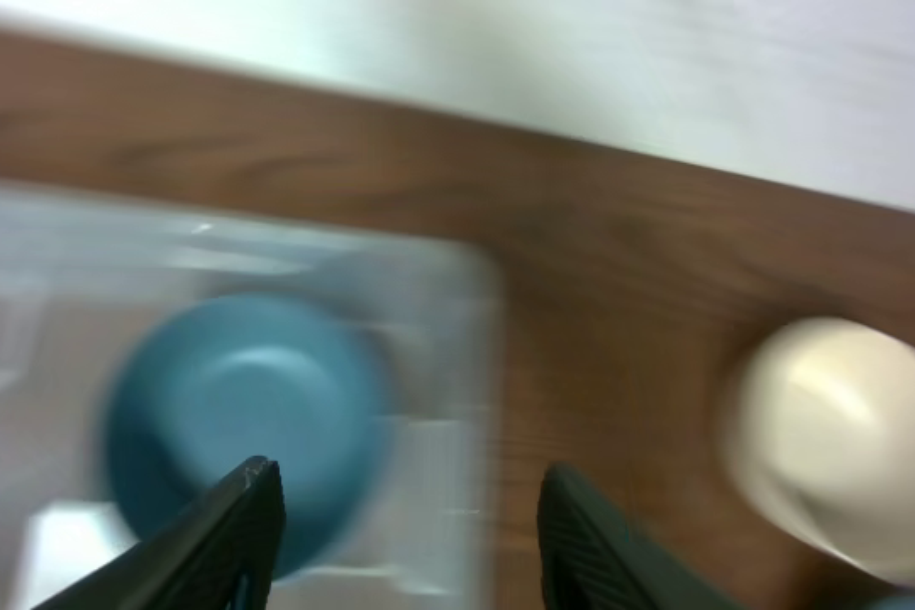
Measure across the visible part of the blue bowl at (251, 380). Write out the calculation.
Actual size ≈ 16.1 cm
Opposite edges: (114, 388), (382, 465)
Apparent size = √((382 − 114)² + (465 − 388)²) = 279 px
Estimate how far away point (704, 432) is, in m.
0.43
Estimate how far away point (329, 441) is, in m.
0.36
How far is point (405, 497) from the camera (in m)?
0.39
